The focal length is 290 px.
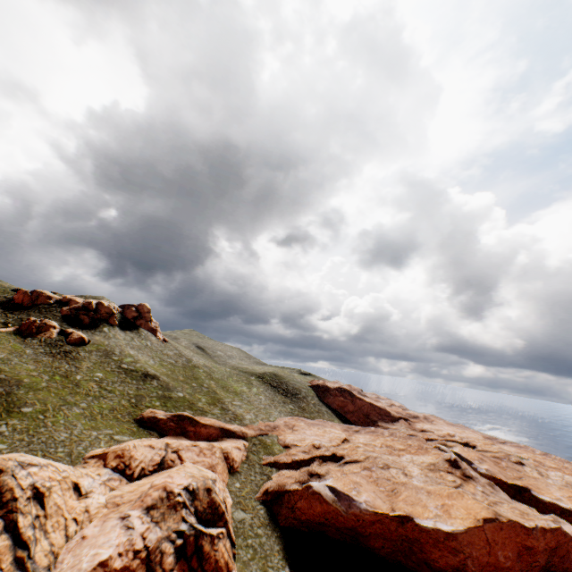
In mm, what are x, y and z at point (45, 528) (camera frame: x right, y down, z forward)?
(-18318, 18454, 21750)

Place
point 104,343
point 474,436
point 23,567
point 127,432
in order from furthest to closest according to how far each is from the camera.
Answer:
point 474,436 → point 104,343 → point 127,432 → point 23,567

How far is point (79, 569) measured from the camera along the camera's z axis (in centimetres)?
1931

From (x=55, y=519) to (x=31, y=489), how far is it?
317 cm

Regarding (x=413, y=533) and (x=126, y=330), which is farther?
(x=126, y=330)

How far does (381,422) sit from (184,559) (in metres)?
65.1

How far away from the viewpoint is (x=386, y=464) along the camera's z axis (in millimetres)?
44125

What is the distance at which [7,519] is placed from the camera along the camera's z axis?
19828 millimetres

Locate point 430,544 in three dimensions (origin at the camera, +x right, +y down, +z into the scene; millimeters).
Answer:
(15685, 28116, 31078)

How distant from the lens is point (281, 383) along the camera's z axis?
3088 inches

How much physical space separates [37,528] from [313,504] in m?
26.0

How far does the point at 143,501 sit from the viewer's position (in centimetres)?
2588

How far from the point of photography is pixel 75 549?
73.0ft

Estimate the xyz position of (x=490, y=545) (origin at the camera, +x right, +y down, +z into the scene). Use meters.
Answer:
(22.28, 28.33, 31.20)

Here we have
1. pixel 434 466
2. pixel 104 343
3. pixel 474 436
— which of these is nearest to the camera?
pixel 434 466

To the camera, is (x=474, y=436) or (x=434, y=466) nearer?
(x=434, y=466)

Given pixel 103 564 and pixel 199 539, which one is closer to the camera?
pixel 103 564

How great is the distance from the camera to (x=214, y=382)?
6719cm

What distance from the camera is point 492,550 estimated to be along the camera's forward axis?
103 ft

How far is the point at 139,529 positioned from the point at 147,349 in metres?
51.0

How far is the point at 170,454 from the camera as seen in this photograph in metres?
36.6

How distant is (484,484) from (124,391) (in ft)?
203

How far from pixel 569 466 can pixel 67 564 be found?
10280cm
